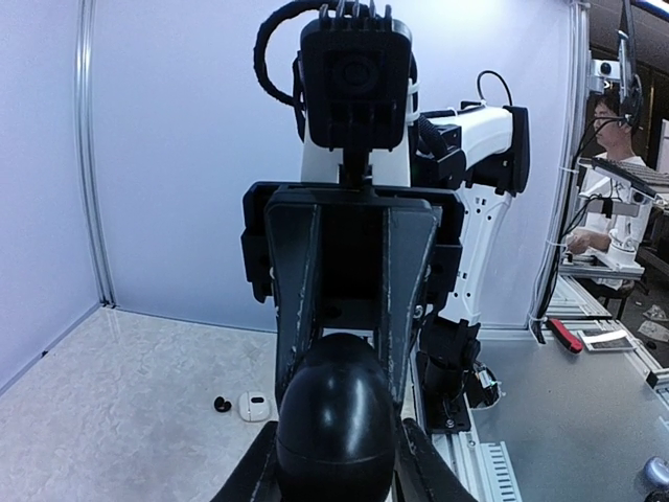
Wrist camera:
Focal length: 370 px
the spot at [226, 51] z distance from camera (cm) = 61.1
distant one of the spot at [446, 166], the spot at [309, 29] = spot at [446, 166]
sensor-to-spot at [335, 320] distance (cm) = 16.6
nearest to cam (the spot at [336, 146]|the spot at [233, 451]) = spot at [336, 146]
